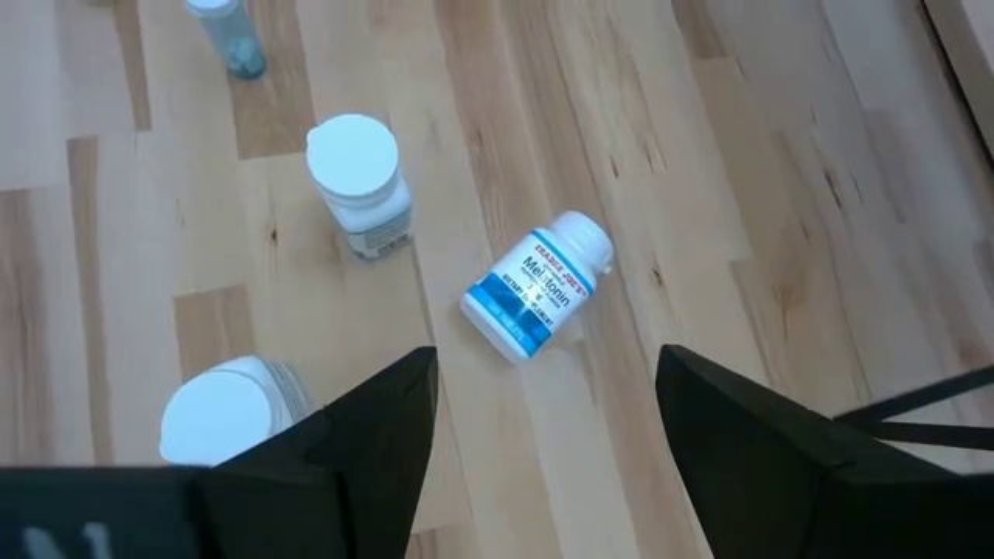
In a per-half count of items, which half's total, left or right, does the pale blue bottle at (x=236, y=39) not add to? right
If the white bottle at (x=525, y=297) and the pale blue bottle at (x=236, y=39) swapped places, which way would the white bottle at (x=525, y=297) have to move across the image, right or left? left
